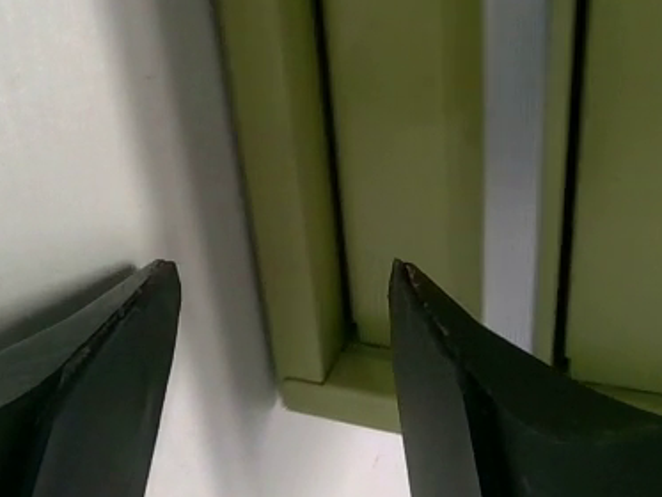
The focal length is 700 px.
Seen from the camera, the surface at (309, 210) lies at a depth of one hundred eighty-four millimetres.
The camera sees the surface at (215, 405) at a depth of one hundred eighty-four millimetres.
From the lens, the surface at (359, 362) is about two hundred thirteen millimetres away.
